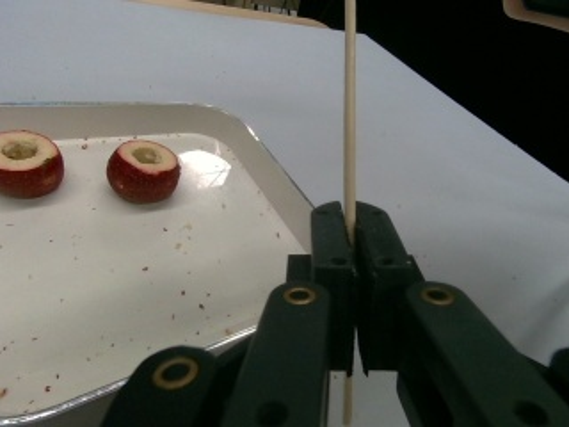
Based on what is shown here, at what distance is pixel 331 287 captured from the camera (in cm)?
7.6

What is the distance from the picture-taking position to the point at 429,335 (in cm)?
5.8

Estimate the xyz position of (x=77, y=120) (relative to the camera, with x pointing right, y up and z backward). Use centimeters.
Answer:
(-10.7, 4.8, -20.5)

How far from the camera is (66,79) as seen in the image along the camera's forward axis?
0.250m

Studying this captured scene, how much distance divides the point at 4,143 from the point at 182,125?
0.306 feet

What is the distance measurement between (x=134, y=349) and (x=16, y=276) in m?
0.051

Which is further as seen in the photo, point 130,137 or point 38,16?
point 38,16

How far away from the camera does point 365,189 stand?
25.8cm

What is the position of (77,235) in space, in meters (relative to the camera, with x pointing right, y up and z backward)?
(-0.085, -0.009, -0.163)

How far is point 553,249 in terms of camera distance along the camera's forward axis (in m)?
0.273

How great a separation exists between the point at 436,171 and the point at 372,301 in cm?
26.4

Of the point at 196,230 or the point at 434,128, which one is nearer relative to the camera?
the point at 196,230

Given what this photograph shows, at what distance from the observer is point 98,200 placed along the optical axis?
0.181m

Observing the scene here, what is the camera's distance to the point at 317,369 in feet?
0.174

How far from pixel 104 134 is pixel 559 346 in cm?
27.3

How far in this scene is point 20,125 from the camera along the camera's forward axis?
19.2cm

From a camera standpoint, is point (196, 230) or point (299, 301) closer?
point (299, 301)
